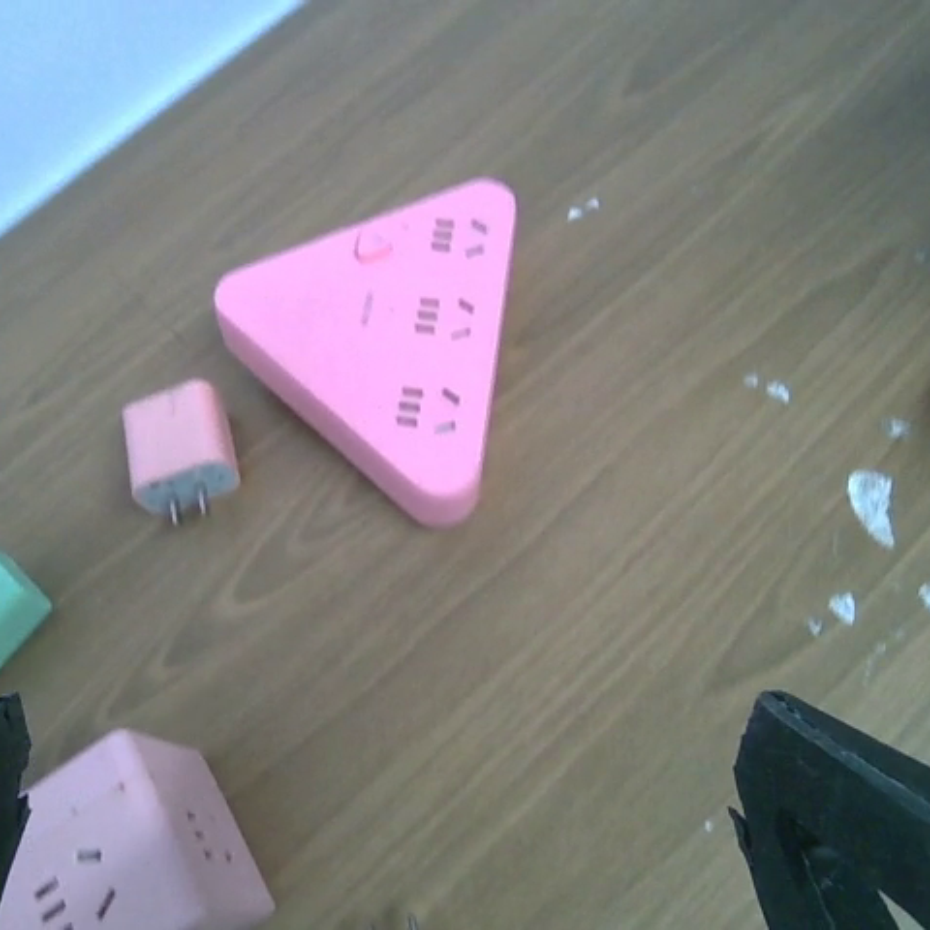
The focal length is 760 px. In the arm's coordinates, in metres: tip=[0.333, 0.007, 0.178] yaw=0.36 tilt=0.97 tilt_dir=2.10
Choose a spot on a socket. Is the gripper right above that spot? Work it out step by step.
Socket: at (367, 324)
Going straight down, the gripper lands at: (508, 832)
Error right in the image ≈ -0.034 m
Error up in the image ≈ 0.179 m
Image right, in the arm's axes = (cos(yaw), sin(yaw)) = (cos(0.36), sin(0.36)) = (0.936, 0.352)
Image up, in the arm's axes = (-sin(yaw), cos(yaw)) = (-0.352, 0.936)
Move = error right × image right + error up × image up = -0.034 × (0.936, 0.352) + 0.179 × (-0.352, 0.936) = (-0.095, 0.156) m
New position = tip + move = (0.333, 0.007) + (-0.095, 0.156) = (0.238, 0.163) m
Distance to move = √((-0.095)² + 0.156²) = 0.183 m
Lined up (within 0.02 m)? 0.183 ≥ 0.02, so no
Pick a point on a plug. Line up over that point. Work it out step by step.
Plug: at (177, 434)
Going straight down, the gripper lands at: (508, 832)
Error right in the image ≈ -0.116 m
Error up in the image ≈ 0.148 m
Image right, in the arm's axes = (cos(yaw), sin(yaw)) = (cos(0.36), sin(0.36)) = (0.936, 0.352)
Image up, in the arm's axes = (-sin(yaw), cos(yaw)) = (-0.352, 0.936)
Move = error right × image right + error up × image up = -0.116 × (0.936, 0.352) + 0.148 × (-0.352, 0.936) = (-0.161, 0.098) m
New position = tip + move = (0.333, 0.007) + (-0.161, 0.098) = (0.172, 0.105) m
Distance to move = √((-0.161)² + 0.098²) = 0.188 m
Lined up already (within 0.02 m)? 0.188 ≥ 0.02, so no
